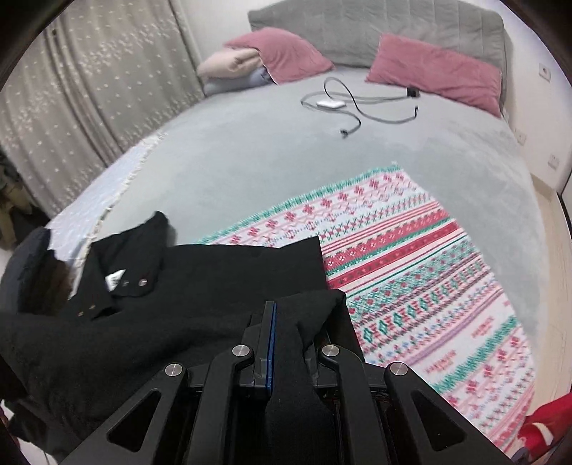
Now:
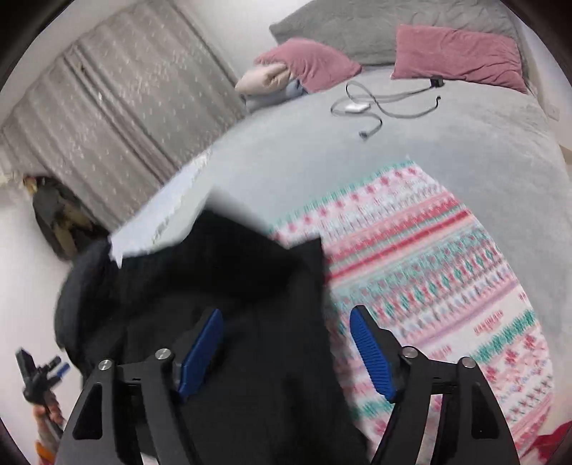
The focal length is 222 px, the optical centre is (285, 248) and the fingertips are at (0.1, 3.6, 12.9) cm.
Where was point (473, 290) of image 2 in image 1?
[467, 298]
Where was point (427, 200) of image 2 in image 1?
[417, 208]
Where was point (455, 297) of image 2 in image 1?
[453, 305]
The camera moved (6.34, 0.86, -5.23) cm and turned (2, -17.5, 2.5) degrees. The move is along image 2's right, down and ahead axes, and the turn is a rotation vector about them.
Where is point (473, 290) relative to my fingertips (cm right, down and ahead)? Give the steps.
In image 1: (467, 298)
Lens distortion: too large to triangulate
Estimated depth ≈ 16.4 cm
Right of the camera ≈ 19.3 cm
Down from the camera ≈ 4.3 cm
From the fingertips = (right, down, depth) − fingertips = (19.3, 4.3, 16.4) − (0.1, 3.6, 12.9) = (19.2, 0.7, 3.5) cm
Between the fingers? no
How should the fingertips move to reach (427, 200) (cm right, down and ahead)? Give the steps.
In image 1: (417, 208)
Lens distortion: large, but it has little effect on this depth
Without the rotation = (417, 208) rotated by (-2, 17.5, -2.5) degrees = (529, 197)
Disparity in x = 529 − 427 = 102 px
Pixels from centre = 529 − 285 = 244 px
Depth = (focal length × move right − pixels from centre × move ahead) / disparity = (222 × 6.34 − 244 × (-5.23)) / 102 = (1407.48 − (-1276.12)) / 102 = 2683.6 / 102 = 26.3 cm
Right of the camera ≈ 20.1 cm
Down from the camera ≈ -6.9 cm
From the fingertips = (right, down, depth) − fingertips = (20.1, -6.9, 26.3) − (0.1, 3.6, 12.9) = (20.0, -10.5, 13.4) cm
Between the fingers? no
